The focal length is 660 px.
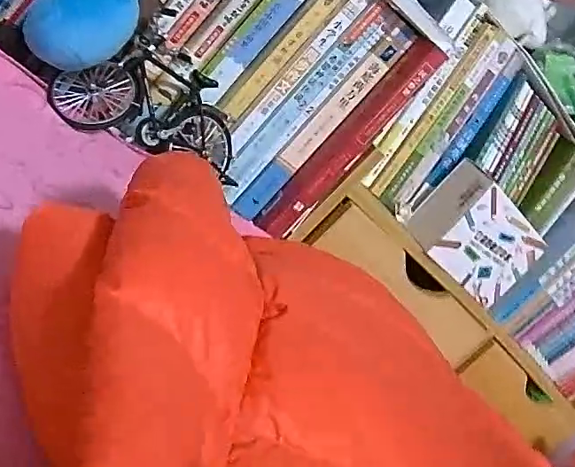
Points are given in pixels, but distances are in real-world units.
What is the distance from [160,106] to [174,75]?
0.090ft

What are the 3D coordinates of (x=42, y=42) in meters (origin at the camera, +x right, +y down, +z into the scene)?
(-0.157, -0.133, 0.411)

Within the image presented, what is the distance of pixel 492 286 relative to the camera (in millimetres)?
646

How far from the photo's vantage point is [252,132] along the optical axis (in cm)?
56.0

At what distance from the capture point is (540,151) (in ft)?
2.187

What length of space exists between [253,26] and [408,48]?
13.3cm

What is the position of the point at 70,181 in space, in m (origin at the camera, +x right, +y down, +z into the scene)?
(-0.124, -0.032, 0.368)

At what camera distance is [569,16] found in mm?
706

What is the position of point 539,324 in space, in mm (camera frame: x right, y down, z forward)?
(289, 92, 711)

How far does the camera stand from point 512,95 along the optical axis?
62.9cm

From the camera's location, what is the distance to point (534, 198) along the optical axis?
689 mm

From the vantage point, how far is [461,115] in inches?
24.67

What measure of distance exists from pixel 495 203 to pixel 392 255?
0.112 meters

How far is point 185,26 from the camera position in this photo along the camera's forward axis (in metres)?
0.499

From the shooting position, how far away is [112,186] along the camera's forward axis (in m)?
0.409

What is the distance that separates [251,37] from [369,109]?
114 millimetres
